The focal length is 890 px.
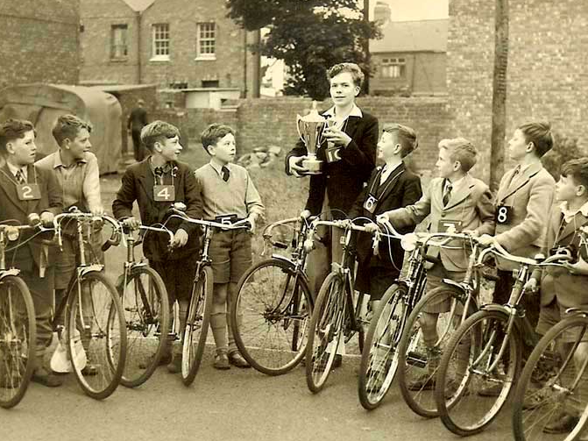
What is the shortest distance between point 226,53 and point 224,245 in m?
33.2

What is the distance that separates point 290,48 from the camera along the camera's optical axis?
1065 inches

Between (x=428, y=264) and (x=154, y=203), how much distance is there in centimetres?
197

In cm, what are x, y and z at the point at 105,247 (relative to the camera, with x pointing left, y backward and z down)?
(133, -626, 19)

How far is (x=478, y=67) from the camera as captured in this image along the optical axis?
1990cm

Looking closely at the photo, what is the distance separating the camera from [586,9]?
18.6 m

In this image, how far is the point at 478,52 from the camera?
1981cm

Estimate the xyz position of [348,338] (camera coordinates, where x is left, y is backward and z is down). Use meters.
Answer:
(-0.37, -6.00, 0.80)

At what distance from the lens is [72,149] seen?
6.18 metres

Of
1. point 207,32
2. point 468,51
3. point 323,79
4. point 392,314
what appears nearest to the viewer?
point 392,314

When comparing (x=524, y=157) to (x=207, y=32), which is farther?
(x=207, y=32)

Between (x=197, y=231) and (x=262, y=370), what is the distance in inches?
42.9

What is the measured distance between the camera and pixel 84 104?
66.8 ft

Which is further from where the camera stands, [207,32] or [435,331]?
[207,32]

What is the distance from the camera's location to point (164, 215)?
618 cm

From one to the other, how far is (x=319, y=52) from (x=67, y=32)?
7.38m

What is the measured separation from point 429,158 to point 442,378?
18714mm

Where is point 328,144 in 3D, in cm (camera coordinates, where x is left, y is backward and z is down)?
(-24, -612, -53)

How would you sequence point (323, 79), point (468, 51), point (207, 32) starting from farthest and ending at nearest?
point (207, 32)
point (323, 79)
point (468, 51)

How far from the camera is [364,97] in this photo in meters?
24.1

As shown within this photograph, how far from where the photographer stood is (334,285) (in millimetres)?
5740

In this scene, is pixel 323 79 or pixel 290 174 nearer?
pixel 290 174

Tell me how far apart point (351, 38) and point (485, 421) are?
2225cm
